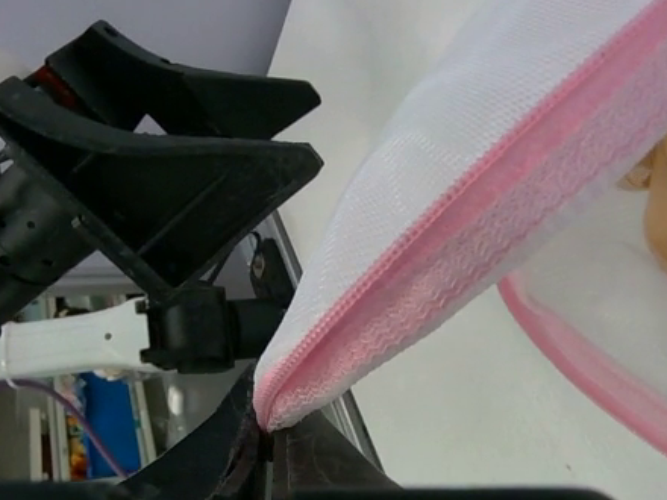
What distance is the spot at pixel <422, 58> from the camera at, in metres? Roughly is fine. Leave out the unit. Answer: 0.44
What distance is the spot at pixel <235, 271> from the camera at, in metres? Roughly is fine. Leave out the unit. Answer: 0.72
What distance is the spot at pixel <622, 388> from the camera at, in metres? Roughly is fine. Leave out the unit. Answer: 0.30
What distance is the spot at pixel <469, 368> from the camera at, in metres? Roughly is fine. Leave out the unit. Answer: 0.39
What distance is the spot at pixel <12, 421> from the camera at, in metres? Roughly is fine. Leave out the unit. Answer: 2.61
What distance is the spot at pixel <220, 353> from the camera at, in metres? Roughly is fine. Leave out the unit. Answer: 0.55
